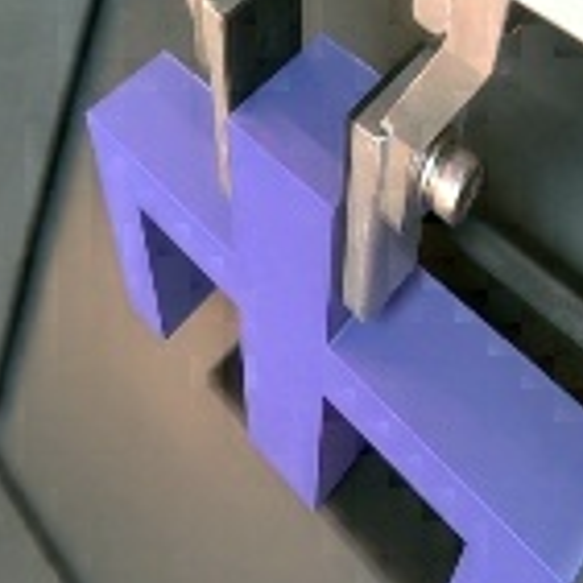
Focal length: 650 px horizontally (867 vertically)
3D dist the spot at pixel 217,93 to the spot at pixel 361,361: 5.5 cm
closer one (the spot at pixel 183,93, the spot at pixel 361,361): the spot at pixel 361,361
viewer distance to the spot at pixel 196,295: 23.8 cm
closest between the spot at pixel 221,382 and the spot at pixel 291,183: the spot at pixel 291,183
range to the spot at pixel 217,93: 14.2 cm
the spot at pixel 469,448 depth value: 13.7 cm
the spot at pixel 183,93–the spot at pixel 196,295 distance: 6.3 cm
